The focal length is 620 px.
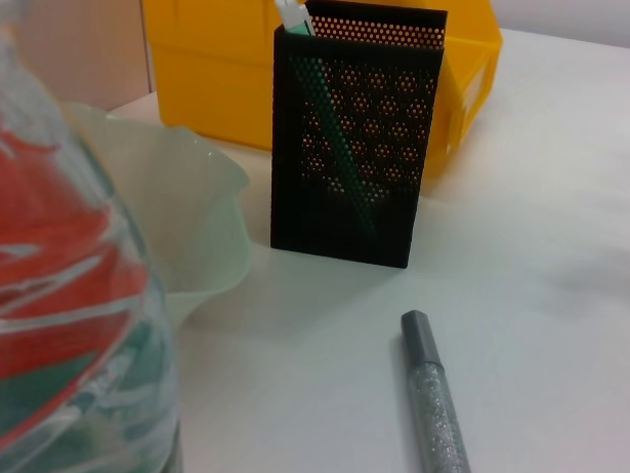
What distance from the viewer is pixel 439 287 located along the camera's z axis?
303mm

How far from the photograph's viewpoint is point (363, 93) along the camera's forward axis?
27.3 centimetres

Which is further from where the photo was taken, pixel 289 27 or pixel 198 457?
pixel 289 27

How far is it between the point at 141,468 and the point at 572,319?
0.761ft

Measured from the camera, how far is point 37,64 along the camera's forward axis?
405 mm

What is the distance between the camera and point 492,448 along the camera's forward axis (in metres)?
0.224

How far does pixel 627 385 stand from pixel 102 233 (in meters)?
0.233

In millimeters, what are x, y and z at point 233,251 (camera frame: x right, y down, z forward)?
(-30, 6, 230)

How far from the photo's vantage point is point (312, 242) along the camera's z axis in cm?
31.8

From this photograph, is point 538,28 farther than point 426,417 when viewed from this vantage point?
Yes

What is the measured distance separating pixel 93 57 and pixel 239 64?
0.401 feet

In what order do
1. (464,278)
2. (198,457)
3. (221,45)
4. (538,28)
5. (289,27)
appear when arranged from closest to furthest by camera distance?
(198,457)
(289,27)
(464,278)
(221,45)
(538,28)

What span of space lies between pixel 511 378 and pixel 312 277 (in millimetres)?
103

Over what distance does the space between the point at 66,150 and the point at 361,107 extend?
201 millimetres

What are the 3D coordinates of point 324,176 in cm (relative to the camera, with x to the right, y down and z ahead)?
(0.4, -2.8, 29.8)

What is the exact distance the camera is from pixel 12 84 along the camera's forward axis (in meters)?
0.081

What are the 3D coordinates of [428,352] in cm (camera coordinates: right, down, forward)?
(4.5, 4.6, 24.6)

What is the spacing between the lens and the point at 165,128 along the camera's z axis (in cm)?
31.3

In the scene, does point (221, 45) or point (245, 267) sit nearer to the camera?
point (245, 267)

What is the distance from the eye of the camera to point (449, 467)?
0.666ft

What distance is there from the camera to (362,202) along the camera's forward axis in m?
0.300

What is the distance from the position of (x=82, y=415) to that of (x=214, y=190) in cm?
19.1

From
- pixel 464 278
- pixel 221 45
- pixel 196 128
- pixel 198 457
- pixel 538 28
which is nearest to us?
pixel 198 457
